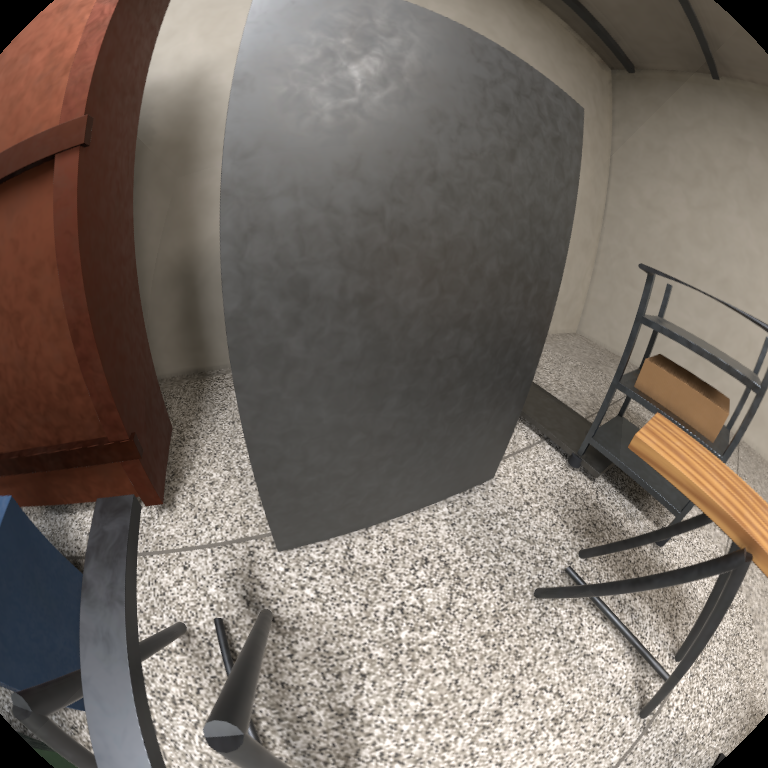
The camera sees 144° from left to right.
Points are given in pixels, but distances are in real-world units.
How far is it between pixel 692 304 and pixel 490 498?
4.312 meters

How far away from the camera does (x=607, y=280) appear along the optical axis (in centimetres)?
387.0

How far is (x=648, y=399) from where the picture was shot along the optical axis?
1225 mm

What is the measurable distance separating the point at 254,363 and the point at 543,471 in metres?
1.736

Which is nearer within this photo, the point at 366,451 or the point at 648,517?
the point at 366,451

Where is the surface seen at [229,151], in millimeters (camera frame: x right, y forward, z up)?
(-311, 432, 467)

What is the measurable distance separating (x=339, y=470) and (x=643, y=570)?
1673 millimetres

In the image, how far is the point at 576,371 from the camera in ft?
10.191

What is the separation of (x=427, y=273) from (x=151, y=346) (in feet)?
7.739

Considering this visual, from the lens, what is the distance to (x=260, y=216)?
536 millimetres

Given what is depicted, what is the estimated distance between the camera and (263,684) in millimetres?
608

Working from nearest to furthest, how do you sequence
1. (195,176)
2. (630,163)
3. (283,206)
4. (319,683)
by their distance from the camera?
(283,206) → (319,683) → (195,176) → (630,163)

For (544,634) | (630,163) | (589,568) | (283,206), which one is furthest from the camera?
(630,163)

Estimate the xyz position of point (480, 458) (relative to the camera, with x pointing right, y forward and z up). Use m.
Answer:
(0.471, 1.410, -0.364)

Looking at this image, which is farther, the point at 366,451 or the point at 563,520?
the point at 563,520

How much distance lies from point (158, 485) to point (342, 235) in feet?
4.318

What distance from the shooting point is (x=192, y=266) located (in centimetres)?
188.0

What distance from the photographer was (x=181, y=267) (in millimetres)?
1840

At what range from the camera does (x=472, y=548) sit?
3.967ft

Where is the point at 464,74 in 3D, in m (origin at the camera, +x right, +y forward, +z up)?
(0.218, 0.499, 0.837)

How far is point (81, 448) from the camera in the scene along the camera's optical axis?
766 millimetres

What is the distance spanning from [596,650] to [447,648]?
2.196 feet

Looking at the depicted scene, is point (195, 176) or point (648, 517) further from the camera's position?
point (195, 176)
